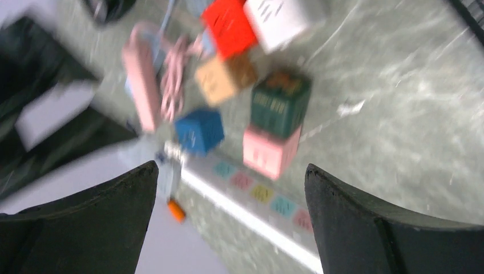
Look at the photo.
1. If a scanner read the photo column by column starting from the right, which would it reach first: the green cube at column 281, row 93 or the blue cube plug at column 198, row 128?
The green cube
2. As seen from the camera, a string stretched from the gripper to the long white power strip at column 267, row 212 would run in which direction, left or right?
Right
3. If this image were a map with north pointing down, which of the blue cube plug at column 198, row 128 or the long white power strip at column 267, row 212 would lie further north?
The long white power strip
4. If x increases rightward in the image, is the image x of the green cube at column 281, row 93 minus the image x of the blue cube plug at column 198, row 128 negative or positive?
Positive
